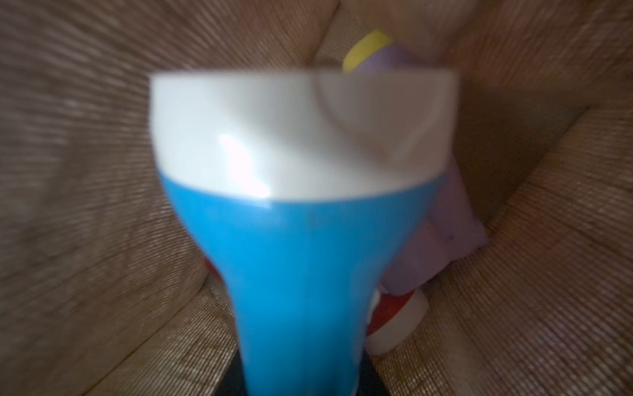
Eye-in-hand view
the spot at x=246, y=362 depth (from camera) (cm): 6.7
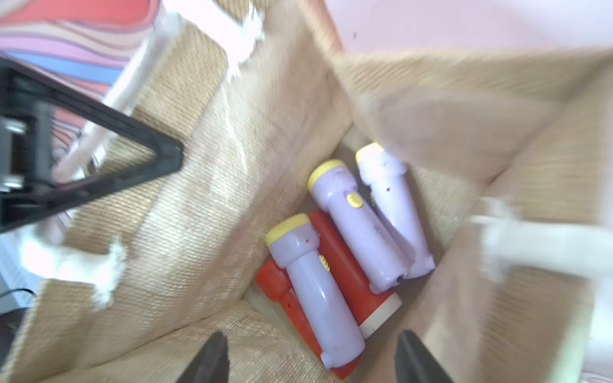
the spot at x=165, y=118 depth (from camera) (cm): 17.2
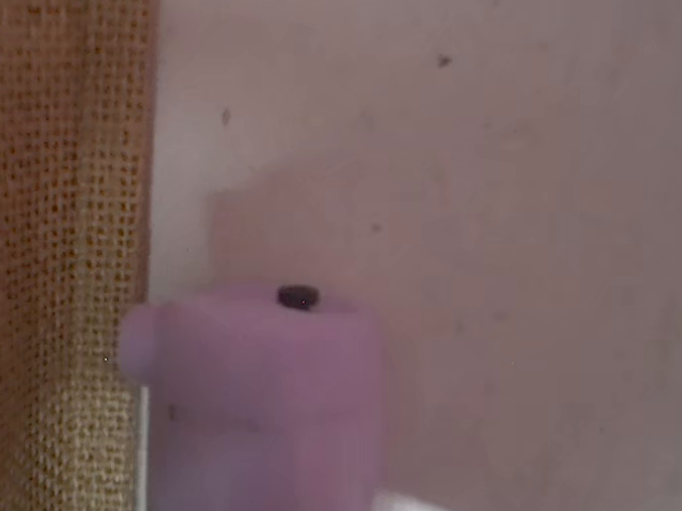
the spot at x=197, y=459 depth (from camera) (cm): 9.3
